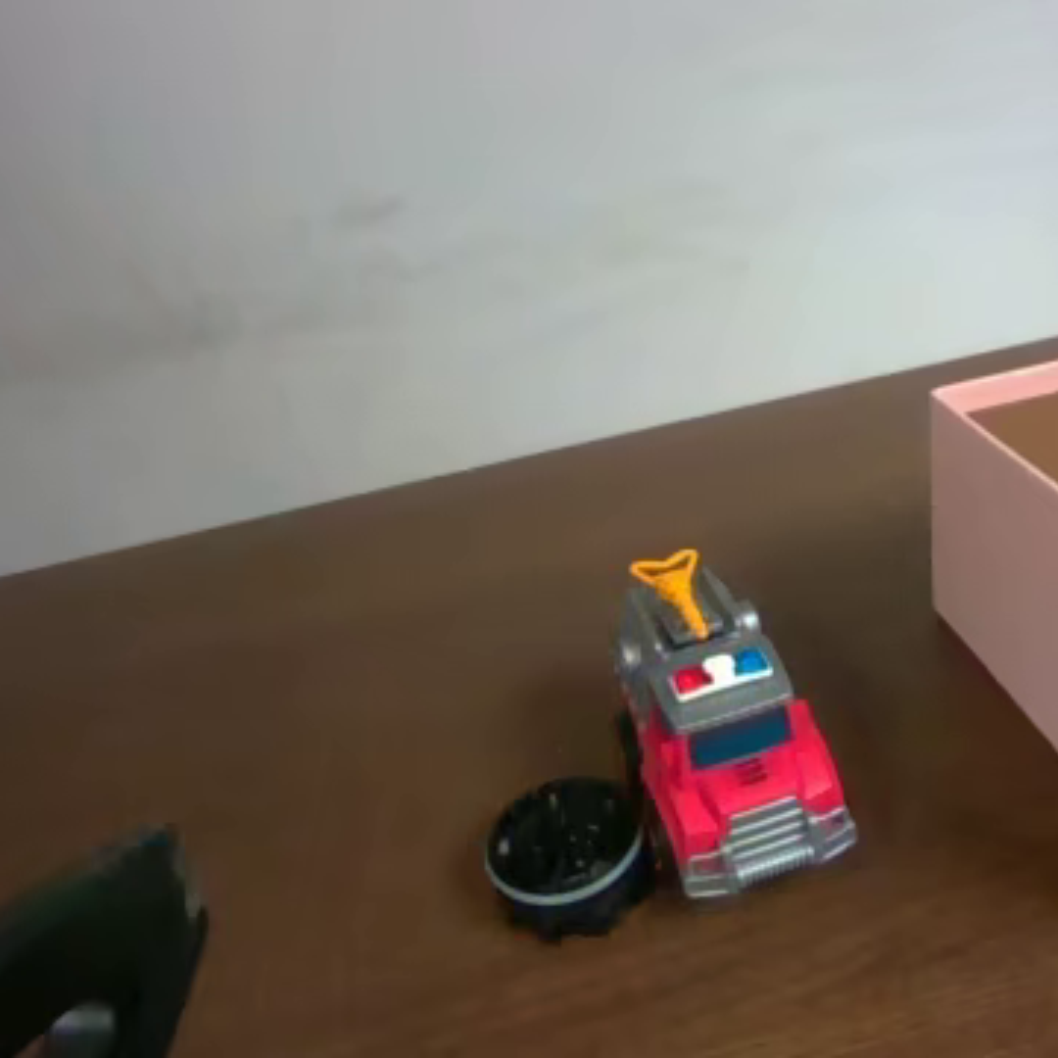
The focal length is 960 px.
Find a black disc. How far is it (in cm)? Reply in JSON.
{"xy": [568, 853], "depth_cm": 30.3}
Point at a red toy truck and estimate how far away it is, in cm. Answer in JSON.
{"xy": [721, 750], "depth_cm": 28.6}
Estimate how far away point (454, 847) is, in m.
0.339
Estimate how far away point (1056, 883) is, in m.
0.288
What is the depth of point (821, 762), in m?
0.294
